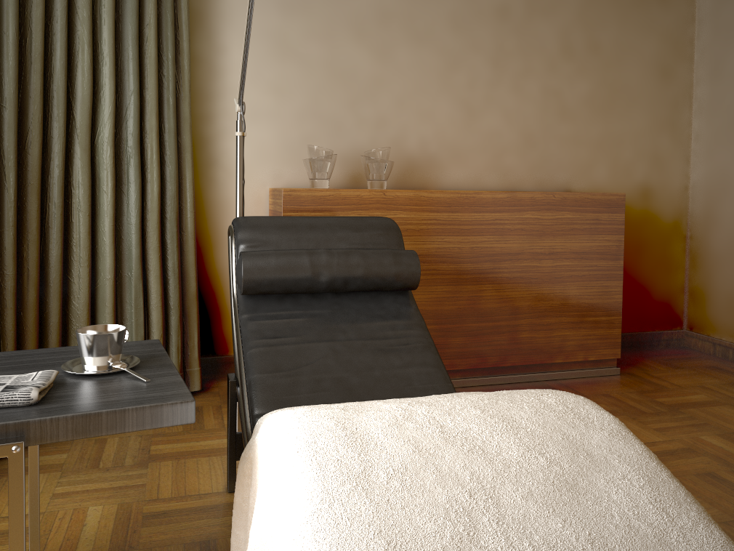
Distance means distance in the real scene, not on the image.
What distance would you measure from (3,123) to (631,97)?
310cm

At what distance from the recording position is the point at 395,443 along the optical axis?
1.02 meters

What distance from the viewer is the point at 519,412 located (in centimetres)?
113

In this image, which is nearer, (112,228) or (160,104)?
(112,228)

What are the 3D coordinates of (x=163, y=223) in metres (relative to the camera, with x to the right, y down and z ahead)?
(-0.84, -0.22, 2.64)

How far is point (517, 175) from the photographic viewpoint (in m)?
3.41

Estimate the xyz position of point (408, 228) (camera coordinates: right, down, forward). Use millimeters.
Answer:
(180, -206, 2805)

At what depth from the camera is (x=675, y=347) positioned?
3801 mm

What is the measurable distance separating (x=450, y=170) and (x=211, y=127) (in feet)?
4.02

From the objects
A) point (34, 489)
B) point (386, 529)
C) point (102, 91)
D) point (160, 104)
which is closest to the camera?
point (386, 529)

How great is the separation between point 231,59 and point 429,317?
150 cm

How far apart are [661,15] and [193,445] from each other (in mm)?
3319

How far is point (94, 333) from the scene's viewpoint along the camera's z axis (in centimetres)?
137

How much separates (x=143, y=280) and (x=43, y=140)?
0.66 meters

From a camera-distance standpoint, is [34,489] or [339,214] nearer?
[34,489]

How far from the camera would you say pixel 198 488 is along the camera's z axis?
1.97 meters

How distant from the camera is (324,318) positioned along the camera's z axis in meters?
1.94

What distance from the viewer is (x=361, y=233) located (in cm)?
214

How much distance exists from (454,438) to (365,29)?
2513 millimetres

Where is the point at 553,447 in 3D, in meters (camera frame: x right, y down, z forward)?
(0.29, 0.27, 1.04)

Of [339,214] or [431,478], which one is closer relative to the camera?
[431,478]

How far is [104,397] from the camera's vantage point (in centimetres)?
116

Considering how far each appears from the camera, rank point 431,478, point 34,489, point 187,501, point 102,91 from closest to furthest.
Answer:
1. point 431,478
2. point 34,489
3. point 187,501
4. point 102,91
